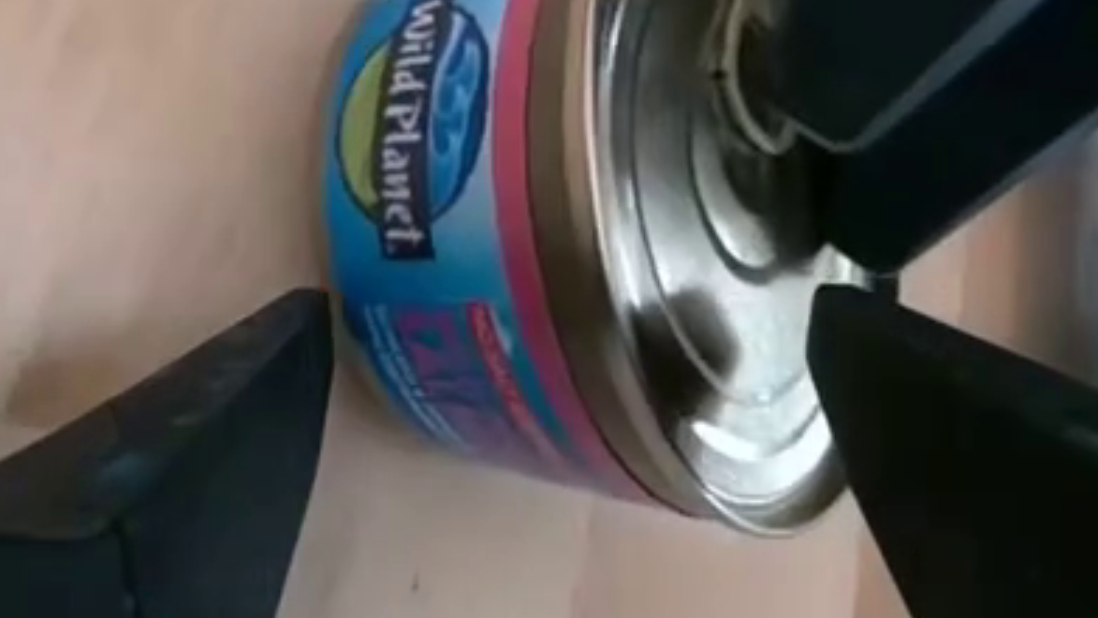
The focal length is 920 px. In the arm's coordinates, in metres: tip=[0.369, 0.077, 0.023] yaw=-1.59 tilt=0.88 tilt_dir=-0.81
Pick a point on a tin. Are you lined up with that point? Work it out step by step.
Tin: at (549, 234)
Spot straight below the gripper: (561, 345)
Gap right in the picture ≈ -0.015 m
Gap up in the picture ≈ 0.011 m
Picture right, in the arm's axes = (cos(yaw), sin(yaw)) = (cos(-1.59), sin(-1.59)) = (-0.019, -1.000)
Picture up, in the arm's axes = (-sin(yaw), cos(yaw)) = (1.000, -0.019)
Move = gap right × picture right + gap up × picture up = -0.015 × (-0.019, -1.000) + 0.011 × (1.000, -0.019) = (0.011, 0.015) m
Target = tip + move = (0.369, 0.077) + (0.011, 0.015) = (0.380, 0.092) m
Distance to move = √(0.011² + 0.015²) = 0.019 m
Lined up (within 0.02 m)? 0.019 < 0.02, so yes
